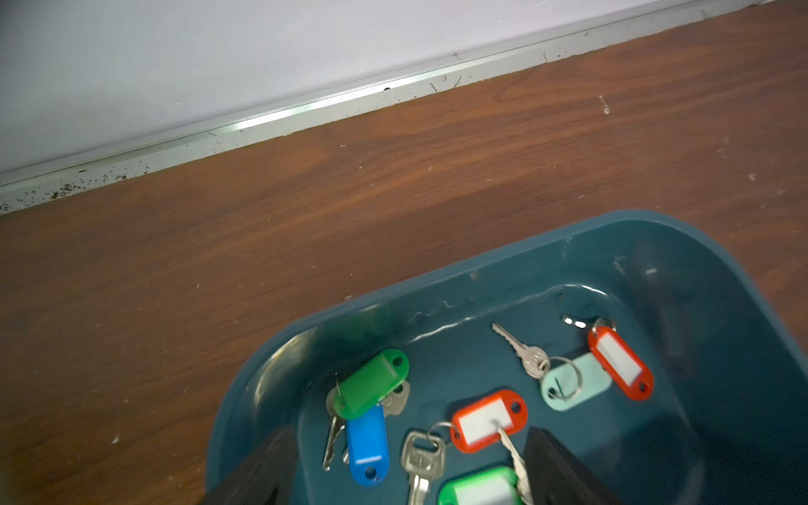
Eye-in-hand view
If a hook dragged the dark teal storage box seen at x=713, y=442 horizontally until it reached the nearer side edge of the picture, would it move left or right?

right

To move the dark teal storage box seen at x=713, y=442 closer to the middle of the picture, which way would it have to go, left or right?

left

